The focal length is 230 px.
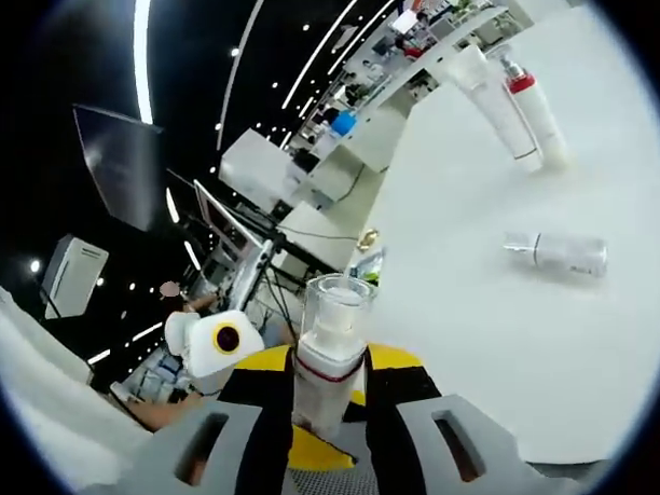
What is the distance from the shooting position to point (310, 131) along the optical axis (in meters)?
5.234

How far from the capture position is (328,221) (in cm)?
219.9

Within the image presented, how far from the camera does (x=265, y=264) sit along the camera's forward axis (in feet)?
1.654

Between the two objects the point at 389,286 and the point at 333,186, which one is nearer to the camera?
the point at 389,286

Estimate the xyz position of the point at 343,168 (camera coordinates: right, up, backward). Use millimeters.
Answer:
(233, 1351, -3754)

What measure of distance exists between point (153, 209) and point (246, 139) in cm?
454.9

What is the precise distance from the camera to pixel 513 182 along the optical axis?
0.784 feet

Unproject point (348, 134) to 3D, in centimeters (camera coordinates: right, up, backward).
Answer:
(25.1, 148.9, -273.8)

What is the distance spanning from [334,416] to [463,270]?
0.784 ft

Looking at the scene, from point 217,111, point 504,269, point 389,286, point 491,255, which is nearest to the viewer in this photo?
point 504,269

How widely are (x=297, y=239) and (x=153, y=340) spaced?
16.287 feet

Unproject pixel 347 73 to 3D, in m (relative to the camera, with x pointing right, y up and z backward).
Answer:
(0.472, 4.476, -4.628)

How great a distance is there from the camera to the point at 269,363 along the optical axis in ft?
0.287

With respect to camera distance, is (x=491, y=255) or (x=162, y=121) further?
(x=162, y=121)

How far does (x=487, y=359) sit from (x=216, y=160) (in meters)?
5.297

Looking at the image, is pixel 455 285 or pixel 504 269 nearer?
pixel 504 269

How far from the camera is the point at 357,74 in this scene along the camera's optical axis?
179.64 inches

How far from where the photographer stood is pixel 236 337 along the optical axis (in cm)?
17.3

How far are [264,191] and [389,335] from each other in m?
4.637

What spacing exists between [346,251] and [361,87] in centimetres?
474.8

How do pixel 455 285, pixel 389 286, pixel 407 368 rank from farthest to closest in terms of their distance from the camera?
pixel 389 286, pixel 455 285, pixel 407 368

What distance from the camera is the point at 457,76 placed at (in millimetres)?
171

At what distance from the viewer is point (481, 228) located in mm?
264
